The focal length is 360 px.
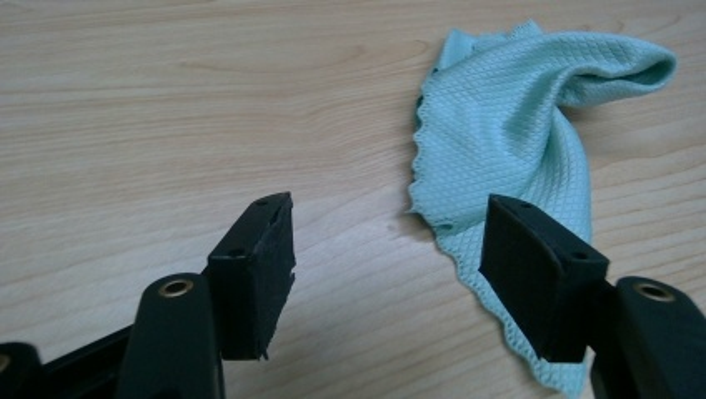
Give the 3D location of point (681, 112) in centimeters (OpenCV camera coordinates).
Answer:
(20.0, -5.4, 21.8)

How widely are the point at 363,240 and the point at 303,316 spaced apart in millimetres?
38

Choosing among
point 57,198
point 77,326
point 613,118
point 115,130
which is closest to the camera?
point 77,326

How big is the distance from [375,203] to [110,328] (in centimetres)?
10.4

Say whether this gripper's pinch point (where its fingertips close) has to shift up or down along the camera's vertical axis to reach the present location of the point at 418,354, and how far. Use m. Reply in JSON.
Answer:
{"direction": "down", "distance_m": 0.046}

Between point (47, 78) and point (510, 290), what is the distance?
0.212 metres

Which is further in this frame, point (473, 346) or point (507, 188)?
point (507, 188)

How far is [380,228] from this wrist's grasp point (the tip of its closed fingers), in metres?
0.035

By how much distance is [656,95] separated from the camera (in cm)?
22.5

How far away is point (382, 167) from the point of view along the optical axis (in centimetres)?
16.5

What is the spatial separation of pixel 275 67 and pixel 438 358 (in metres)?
0.159

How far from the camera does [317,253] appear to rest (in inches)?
5.45

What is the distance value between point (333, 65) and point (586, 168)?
0.135 meters

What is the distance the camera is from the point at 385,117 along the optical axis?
7.20 inches

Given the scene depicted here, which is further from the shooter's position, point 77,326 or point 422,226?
point 422,226

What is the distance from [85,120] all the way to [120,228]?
0.197 ft

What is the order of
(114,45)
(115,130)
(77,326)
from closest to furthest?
(77,326)
(115,130)
(114,45)

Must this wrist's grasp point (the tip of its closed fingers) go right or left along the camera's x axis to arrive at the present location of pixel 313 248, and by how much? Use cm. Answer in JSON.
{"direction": "left", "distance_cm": 2.5}

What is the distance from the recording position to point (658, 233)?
16.6 cm

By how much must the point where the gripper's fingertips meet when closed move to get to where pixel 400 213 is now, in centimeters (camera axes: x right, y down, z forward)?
(1.0, -0.2, 4.0)

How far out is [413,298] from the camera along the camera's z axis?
0.134m

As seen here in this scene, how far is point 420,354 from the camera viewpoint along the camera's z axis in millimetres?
124

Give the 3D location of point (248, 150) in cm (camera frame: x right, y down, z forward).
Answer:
(-4.6, -2.2, 16.0)

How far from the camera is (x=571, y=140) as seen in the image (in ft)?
0.538

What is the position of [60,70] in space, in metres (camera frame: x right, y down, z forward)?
(-0.139, -0.062, 0.171)

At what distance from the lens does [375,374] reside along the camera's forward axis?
0.118 metres

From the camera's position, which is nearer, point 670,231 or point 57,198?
point 57,198
